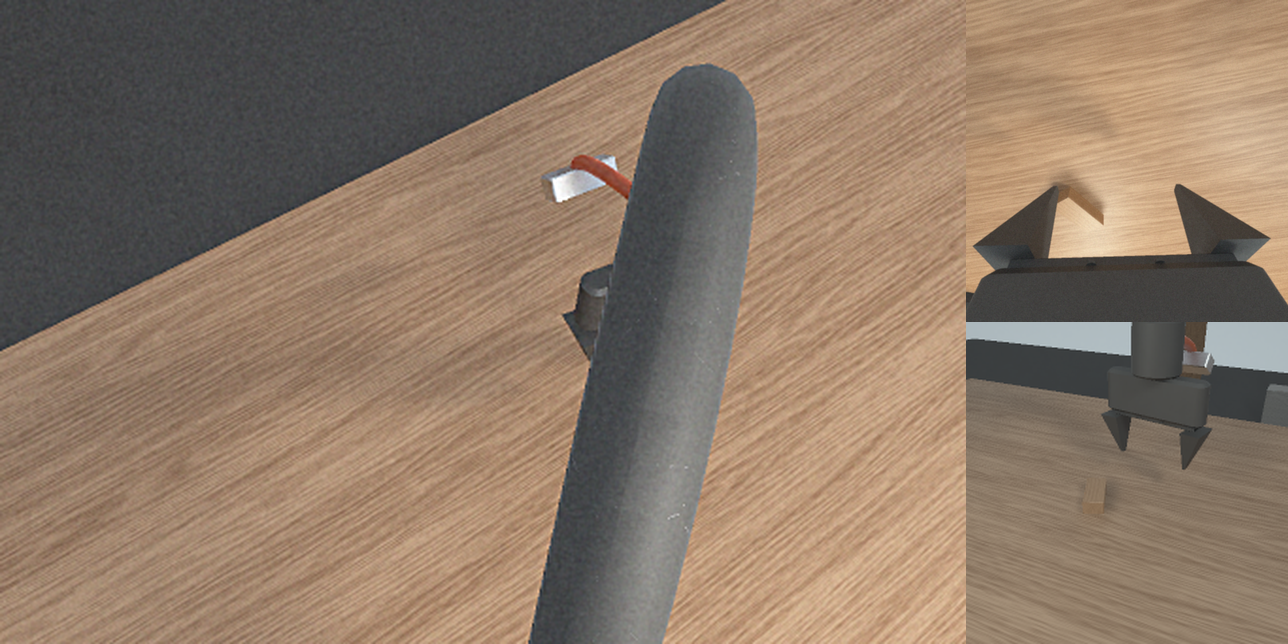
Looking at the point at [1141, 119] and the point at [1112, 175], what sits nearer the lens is the point at [1141, 119].
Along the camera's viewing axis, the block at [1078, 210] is 19.4 cm out.
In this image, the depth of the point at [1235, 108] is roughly 16.3 cm.
